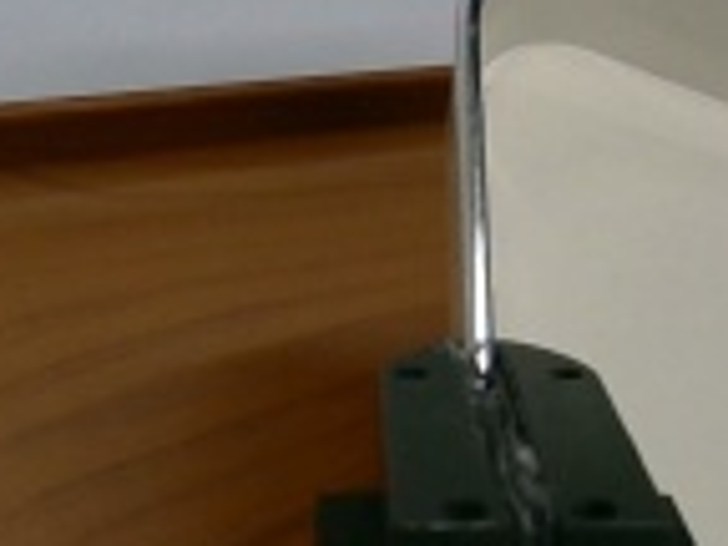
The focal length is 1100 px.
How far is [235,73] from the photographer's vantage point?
21.2 centimetres

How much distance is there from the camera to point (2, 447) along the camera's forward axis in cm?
15.1

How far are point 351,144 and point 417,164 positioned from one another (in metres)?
0.014

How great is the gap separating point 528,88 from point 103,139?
0.071 metres

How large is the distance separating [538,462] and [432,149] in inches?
5.67

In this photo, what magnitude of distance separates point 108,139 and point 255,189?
0.089 feet

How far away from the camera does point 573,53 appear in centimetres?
16.4

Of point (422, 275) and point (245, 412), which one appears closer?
point (245, 412)

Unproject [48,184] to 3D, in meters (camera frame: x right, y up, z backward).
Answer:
(-0.050, 0.014, -0.178)

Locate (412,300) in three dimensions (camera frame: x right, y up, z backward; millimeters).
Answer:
(9, -5, -196)

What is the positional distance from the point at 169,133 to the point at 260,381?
0.153ft

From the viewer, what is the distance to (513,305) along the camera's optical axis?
12.8 centimetres

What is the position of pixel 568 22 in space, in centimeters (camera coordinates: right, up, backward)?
(2.9, 3.6, -16.0)

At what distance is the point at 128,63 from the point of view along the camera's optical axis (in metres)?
0.203

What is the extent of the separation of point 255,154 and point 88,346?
53 mm

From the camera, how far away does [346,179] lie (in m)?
0.206

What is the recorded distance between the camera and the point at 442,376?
96mm

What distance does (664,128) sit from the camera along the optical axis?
165 millimetres

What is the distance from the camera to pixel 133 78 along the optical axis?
0.660ft
